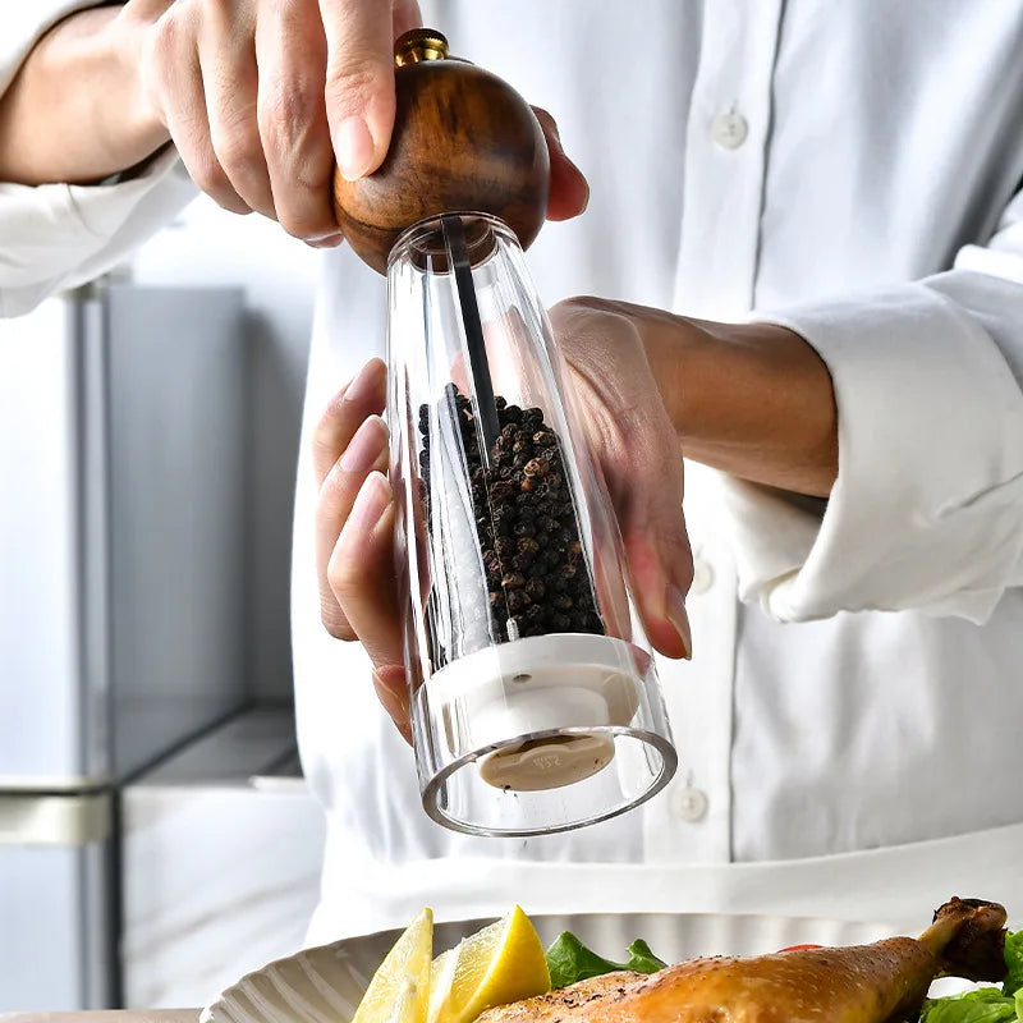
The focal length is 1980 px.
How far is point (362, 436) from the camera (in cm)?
55.2
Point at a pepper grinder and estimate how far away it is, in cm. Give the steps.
Position in the image: (494, 477)
Opposite edges: (423, 30), (551, 829)
Size in the image = sqrt((551 - 423)^2 + (829 - 30)^2) = 809 px
Physical size ≈ 20.0 cm
Distance = focal length * physical size / size in the image = 1980 * 20.0 / 809 = 48.9 cm
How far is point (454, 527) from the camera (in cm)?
47.9
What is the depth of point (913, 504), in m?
0.69
